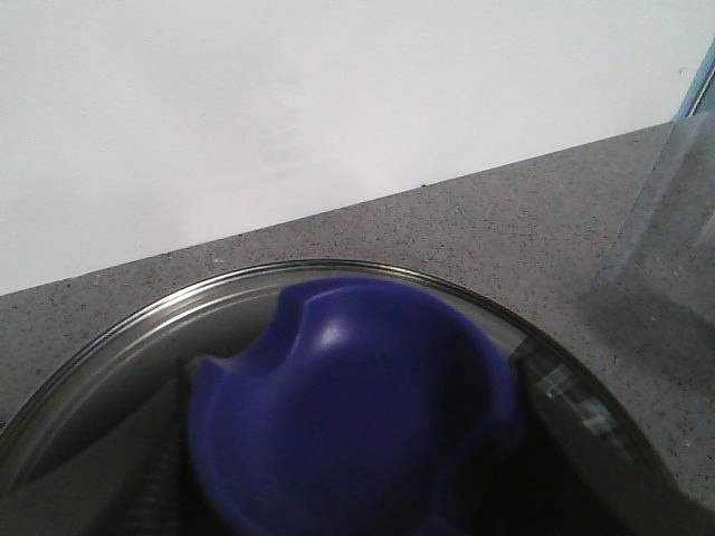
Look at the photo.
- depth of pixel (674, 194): 20.7 in
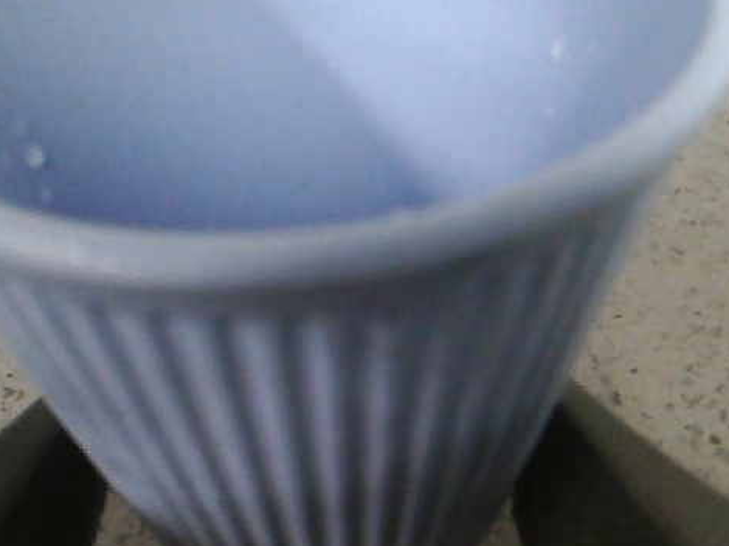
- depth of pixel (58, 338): 2.4 in
